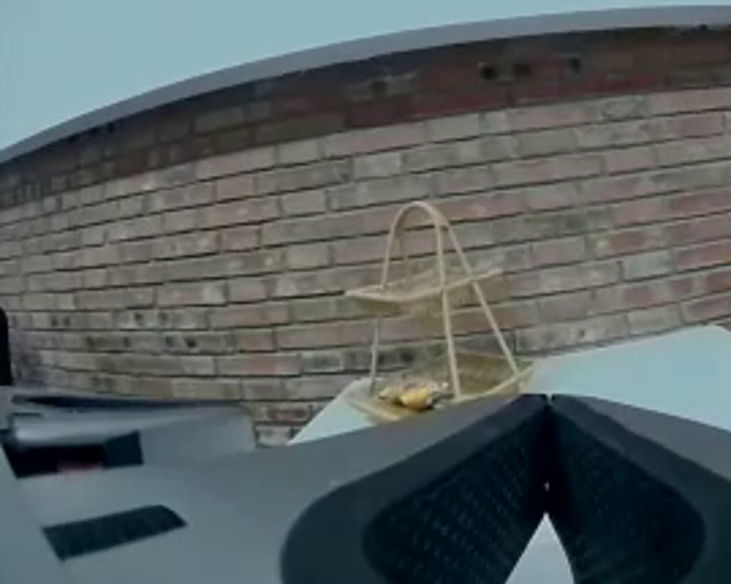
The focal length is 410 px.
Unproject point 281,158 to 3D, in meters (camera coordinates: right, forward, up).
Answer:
(-0.205, 0.976, 0.296)

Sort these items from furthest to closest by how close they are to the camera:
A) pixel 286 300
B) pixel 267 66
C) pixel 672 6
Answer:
pixel 286 300
pixel 267 66
pixel 672 6

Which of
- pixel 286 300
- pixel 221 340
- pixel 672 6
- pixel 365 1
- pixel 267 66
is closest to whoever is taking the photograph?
pixel 672 6

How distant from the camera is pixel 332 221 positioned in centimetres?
94.7

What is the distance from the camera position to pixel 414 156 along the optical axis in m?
0.86

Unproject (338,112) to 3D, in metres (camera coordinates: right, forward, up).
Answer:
(-0.080, 0.910, 0.393)

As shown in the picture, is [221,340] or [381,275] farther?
[221,340]

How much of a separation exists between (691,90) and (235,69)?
1.01 metres

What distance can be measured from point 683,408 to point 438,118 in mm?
720

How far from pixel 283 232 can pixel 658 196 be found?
838 mm

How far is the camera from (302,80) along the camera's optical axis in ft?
3.06

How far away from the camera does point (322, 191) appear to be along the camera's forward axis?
94.7 centimetres

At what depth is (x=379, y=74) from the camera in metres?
0.86

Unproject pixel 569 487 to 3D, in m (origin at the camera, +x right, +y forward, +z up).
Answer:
(0.048, 0.097, -0.054)

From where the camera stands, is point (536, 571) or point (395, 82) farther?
point (395, 82)

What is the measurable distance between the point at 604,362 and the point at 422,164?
0.55 metres

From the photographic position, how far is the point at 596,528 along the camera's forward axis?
0.08m

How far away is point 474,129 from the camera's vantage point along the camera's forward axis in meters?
0.80

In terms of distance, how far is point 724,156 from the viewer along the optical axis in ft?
1.98

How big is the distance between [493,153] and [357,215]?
32.5 centimetres

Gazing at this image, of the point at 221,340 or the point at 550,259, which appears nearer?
the point at 550,259

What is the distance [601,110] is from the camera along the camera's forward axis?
0.69m

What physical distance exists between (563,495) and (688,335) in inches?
32.09
